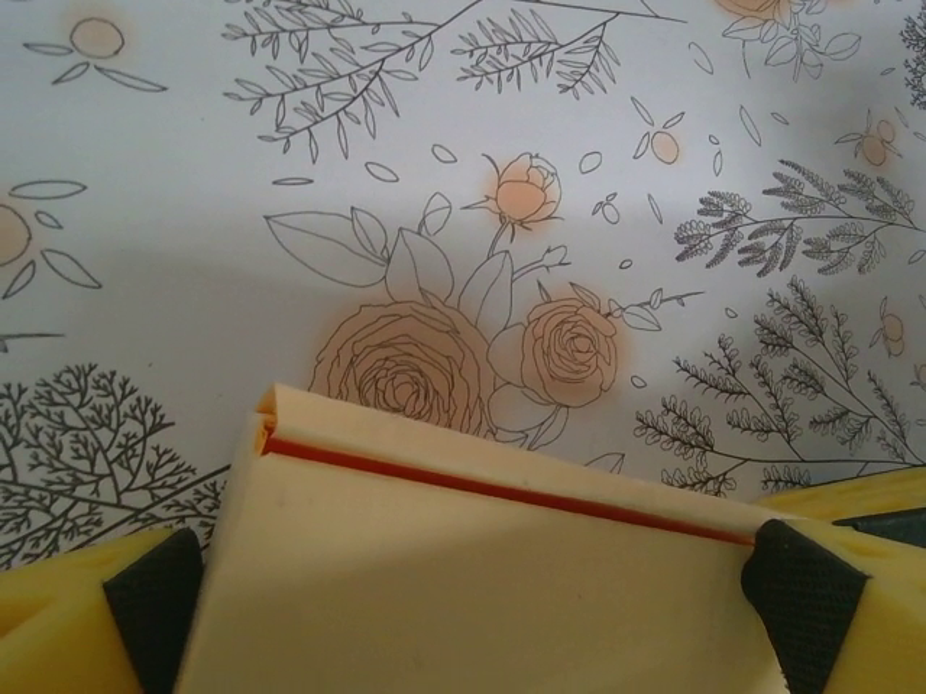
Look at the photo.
Operator: What depth does the camera see the box located at 478,580 at in cm? Leave out the unit.
Robot: 7.3
